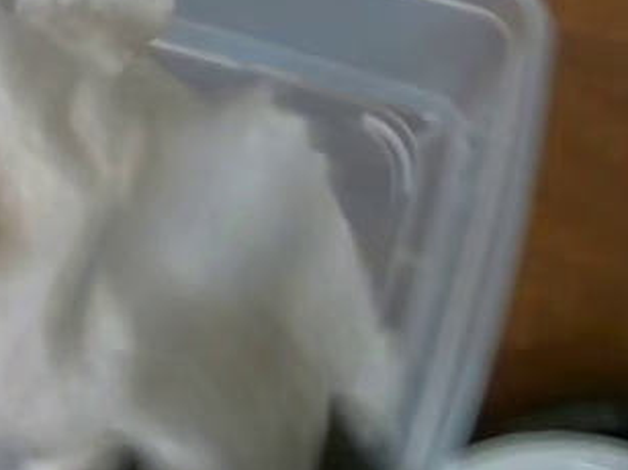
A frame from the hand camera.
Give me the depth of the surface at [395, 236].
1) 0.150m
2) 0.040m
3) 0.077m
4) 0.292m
4)
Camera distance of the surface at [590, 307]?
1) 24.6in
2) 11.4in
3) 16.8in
2)
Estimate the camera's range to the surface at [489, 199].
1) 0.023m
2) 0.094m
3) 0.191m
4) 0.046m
3)
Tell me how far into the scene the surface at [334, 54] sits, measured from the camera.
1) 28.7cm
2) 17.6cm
1)
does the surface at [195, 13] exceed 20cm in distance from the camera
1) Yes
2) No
1)
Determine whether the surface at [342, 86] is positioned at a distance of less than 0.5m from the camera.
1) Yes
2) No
1)
